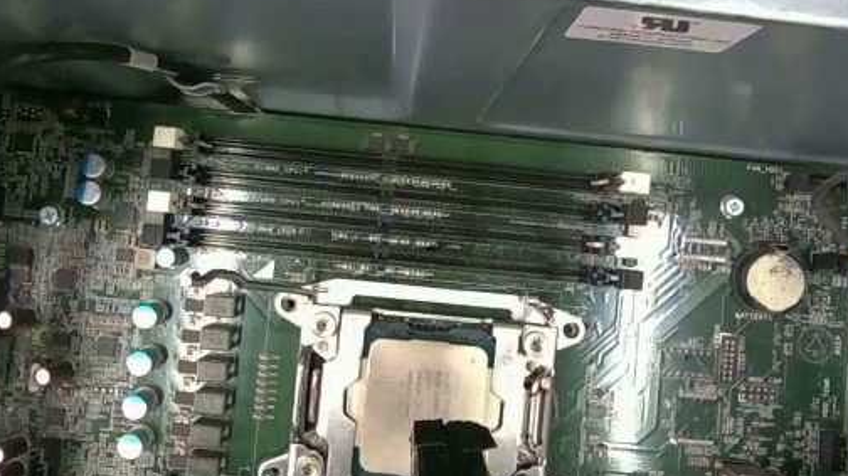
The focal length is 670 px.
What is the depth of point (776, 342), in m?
0.225
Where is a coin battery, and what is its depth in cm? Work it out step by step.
Position in the image: (774, 280)
Edge pixels: (736, 280), (806, 280)
Size in pixels = 806 - 736 = 70 px
Physical size ≈ 2.3 cm
Depth = focal length × physical size / size in pixels = 670 × 2.3 / 70 = 22.0 cm
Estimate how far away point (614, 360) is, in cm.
22.3
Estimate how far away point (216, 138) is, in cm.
22.1
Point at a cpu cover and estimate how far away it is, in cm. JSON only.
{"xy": [312, 377], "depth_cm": 21.6}
